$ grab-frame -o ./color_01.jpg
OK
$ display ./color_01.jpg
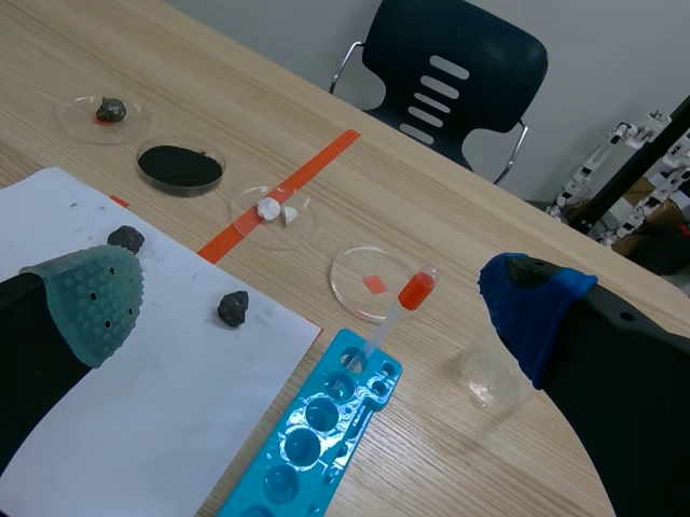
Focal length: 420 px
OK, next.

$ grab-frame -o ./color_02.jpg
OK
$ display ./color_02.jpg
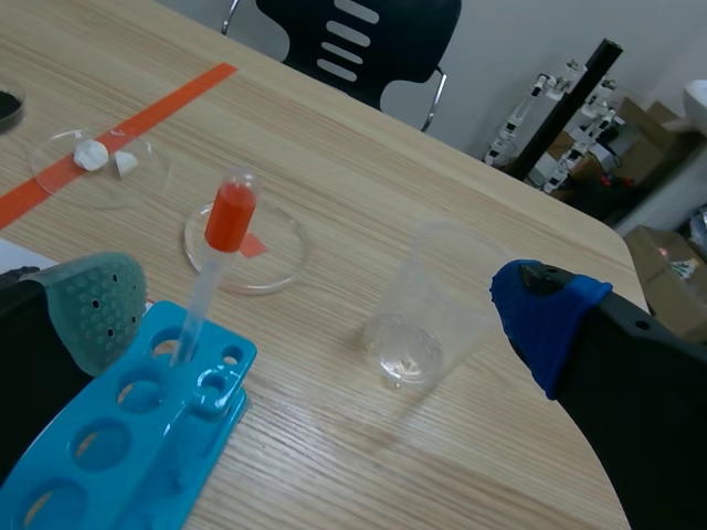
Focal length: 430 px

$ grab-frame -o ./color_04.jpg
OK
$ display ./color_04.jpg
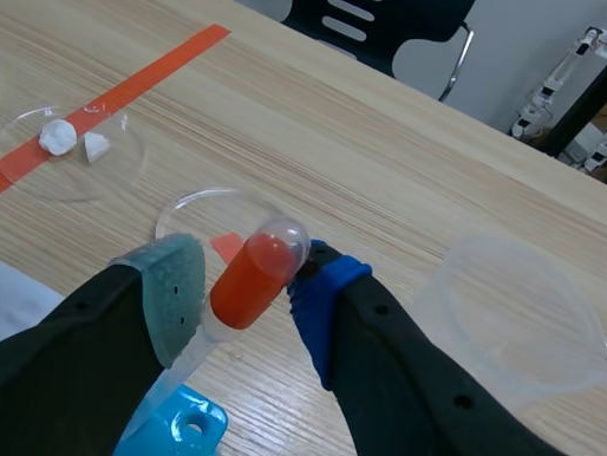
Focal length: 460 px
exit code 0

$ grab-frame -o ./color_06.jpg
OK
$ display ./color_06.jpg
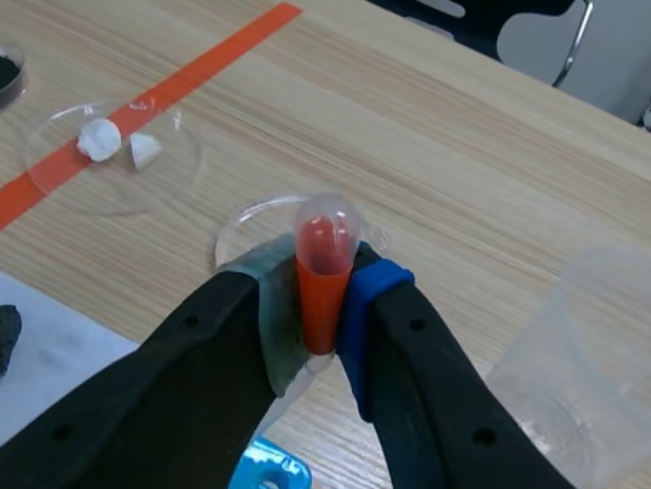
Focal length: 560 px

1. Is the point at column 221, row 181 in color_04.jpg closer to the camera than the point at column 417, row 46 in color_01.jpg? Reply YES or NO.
YES
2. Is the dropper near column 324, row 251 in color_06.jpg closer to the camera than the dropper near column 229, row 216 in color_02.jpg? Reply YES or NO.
YES
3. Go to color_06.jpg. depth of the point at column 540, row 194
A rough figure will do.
~371 mm
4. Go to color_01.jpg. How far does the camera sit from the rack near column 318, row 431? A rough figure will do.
~237 mm
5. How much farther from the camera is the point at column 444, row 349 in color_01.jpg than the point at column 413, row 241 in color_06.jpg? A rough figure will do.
75 mm
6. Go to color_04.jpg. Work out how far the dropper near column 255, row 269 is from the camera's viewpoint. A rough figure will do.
~96 mm
